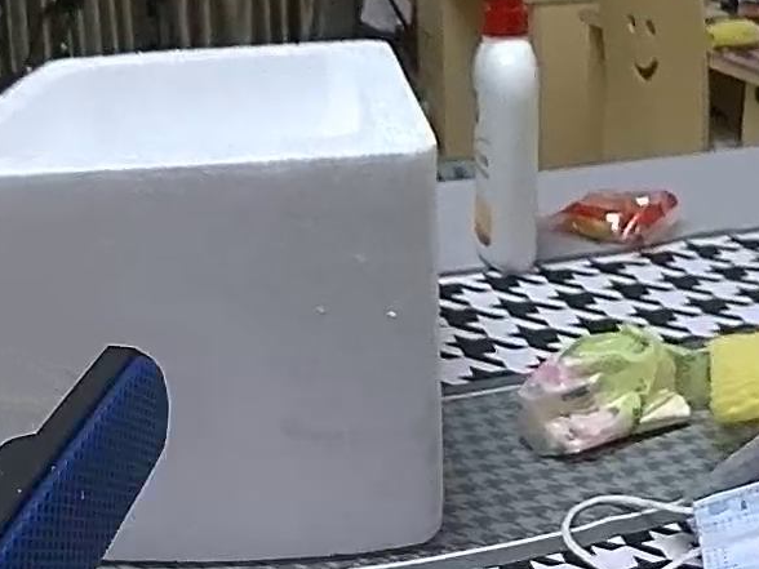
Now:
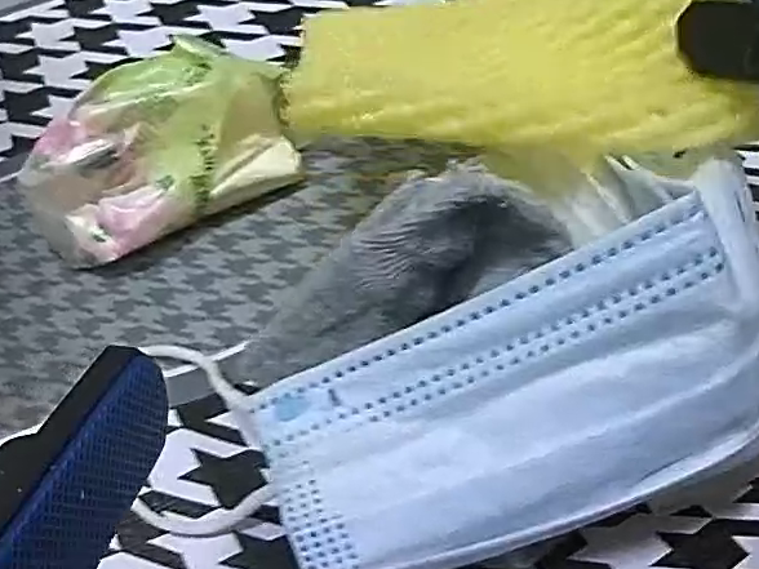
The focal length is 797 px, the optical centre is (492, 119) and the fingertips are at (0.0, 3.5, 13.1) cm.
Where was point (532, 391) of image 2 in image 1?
out of view
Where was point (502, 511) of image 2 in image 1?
out of view
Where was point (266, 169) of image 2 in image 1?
[671, 411]
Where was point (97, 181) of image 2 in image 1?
[570, 404]
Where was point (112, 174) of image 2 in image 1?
[581, 401]
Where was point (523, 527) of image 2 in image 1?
out of view
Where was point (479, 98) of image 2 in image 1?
out of view
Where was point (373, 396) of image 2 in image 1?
out of view
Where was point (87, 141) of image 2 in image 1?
[568, 379]
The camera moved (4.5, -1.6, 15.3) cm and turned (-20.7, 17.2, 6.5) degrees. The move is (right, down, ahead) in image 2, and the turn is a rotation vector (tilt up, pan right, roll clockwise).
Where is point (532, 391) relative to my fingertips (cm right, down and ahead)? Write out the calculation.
In image 1: out of view, so can't triangulate
Depth by eye ≈ 12.6 cm
Right of the camera ≈ 0.7 cm
Down from the camera ≈ 4.5 cm
Offset = (right, down, depth) - fingertips = (0.7, 4.5, 12.6) - (0.0, 3.5, 13.1) = (0.7, 1.0, -0.5) cm
Between the fingers? yes
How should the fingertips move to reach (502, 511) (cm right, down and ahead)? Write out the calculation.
In image 1: out of view, so can't triangulate
Depth by eye ≈ 12.4 cm
Right of the camera ≈ 0.2 cm
Down from the camera ≈ 6.7 cm
Offset = (right, down, depth) - fingertips = (0.2, 6.7, 12.4) - (0.0, 3.5, 13.1) = (0.2, 3.2, -0.7) cm
Between the fingers? no
